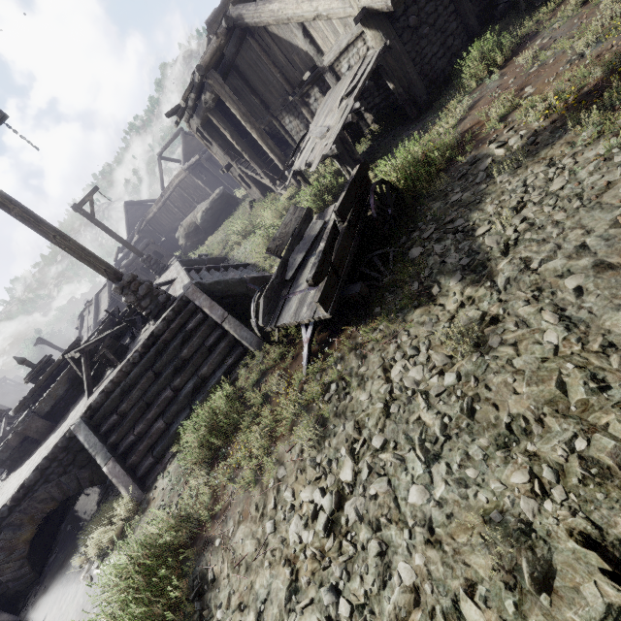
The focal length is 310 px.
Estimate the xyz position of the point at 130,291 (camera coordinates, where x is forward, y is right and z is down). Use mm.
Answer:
(7195, -4171, -438)

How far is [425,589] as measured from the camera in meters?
2.19

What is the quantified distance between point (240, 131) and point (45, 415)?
16.1 meters

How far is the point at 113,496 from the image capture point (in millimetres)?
6922

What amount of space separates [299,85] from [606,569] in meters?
12.7

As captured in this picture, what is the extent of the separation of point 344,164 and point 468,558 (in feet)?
26.7

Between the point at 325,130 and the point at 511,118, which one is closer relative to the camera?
the point at 511,118

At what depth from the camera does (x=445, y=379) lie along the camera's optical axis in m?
3.03

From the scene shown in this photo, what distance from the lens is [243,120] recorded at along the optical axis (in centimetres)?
1143

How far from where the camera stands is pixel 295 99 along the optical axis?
39.0 feet

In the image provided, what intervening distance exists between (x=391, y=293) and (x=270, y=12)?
10.3 m

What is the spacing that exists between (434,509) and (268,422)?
2.57m

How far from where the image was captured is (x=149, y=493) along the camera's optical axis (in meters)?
5.86

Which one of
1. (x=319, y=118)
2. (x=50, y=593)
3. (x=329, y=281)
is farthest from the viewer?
(x=319, y=118)

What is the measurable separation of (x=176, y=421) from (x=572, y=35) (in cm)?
1032

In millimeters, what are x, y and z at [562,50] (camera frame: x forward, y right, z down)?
(5379, 4362, -4496)

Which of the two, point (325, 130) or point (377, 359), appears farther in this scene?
point (325, 130)

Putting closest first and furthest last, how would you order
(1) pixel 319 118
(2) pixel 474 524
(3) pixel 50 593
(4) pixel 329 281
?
(2) pixel 474 524 → (4) pixel 329 281 → (3) pixel 50 593 → (1) pixel 319 118

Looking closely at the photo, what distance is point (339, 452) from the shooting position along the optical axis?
135 inches

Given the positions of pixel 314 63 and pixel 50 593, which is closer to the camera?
pixel 50 593

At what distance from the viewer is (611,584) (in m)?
1.67

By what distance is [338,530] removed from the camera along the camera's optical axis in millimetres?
2895

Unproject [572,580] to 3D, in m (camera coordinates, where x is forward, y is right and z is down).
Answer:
(1.76, 1.49, 1.53)
